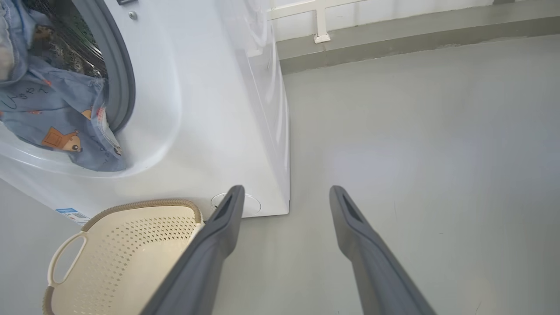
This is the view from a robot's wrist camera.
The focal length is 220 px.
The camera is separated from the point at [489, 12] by 89 cm.
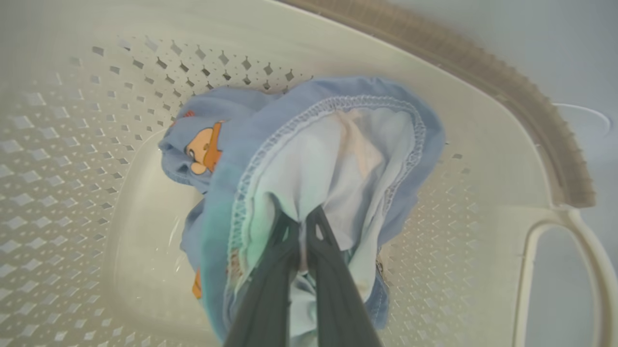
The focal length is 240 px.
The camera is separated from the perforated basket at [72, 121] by 12 cm.
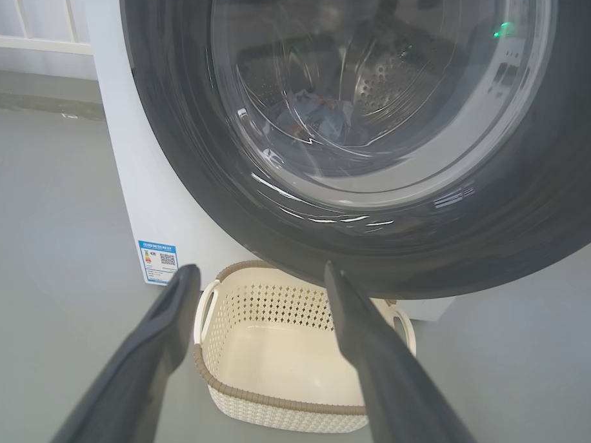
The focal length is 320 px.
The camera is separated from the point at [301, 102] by 38 cm.
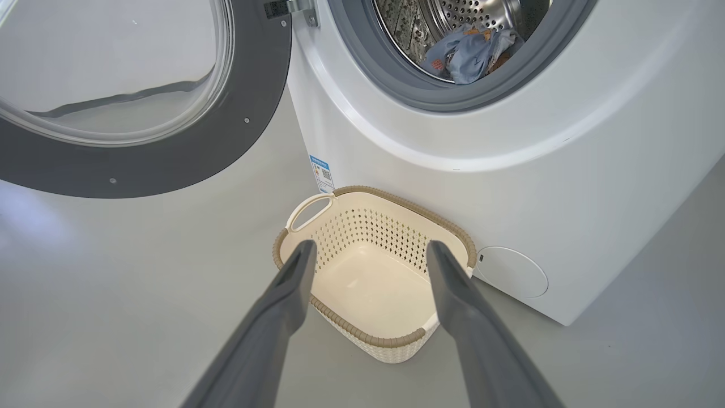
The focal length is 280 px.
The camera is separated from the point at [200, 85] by 36 cm.
